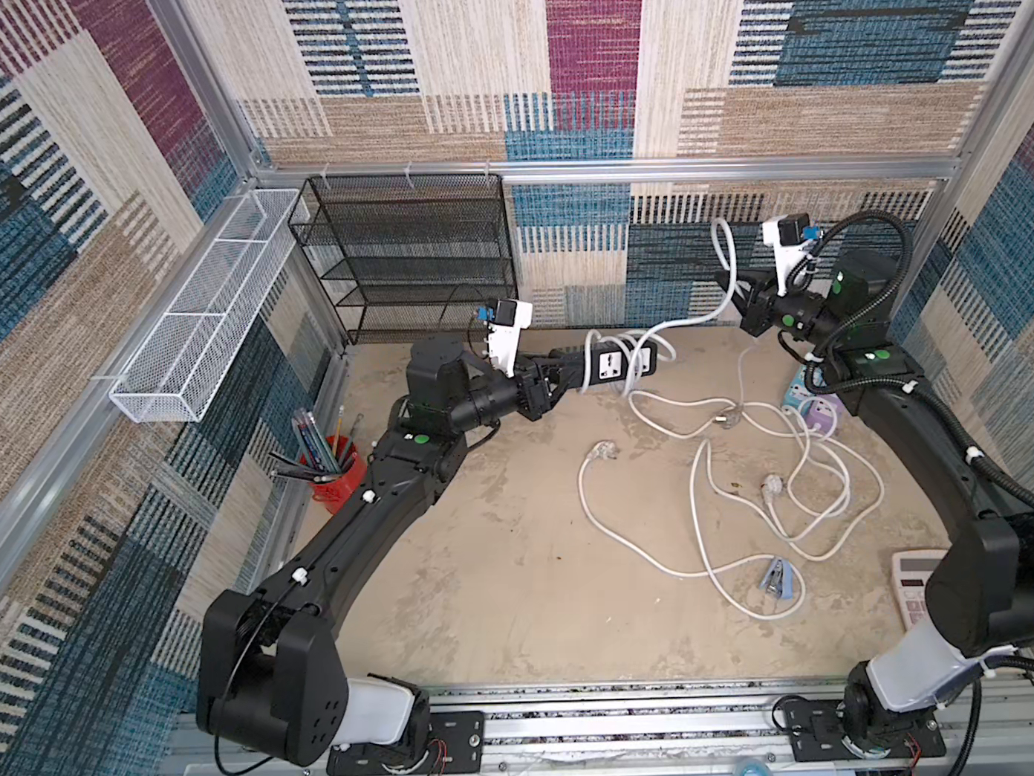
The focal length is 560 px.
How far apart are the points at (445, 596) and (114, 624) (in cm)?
40.3
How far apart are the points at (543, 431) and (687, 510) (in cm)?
31.2
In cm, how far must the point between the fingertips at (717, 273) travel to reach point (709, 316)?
9.3
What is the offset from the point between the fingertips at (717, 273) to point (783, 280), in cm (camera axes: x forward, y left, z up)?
-9.0, -5.9, -2.7
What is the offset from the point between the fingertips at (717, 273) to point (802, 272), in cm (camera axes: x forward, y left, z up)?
-9.7, -8.0, -1.9
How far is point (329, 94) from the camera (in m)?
0.863
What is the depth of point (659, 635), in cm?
84.2
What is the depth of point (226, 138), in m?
0.882
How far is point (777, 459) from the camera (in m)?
1.028
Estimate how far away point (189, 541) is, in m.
0.804
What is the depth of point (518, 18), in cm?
78.4
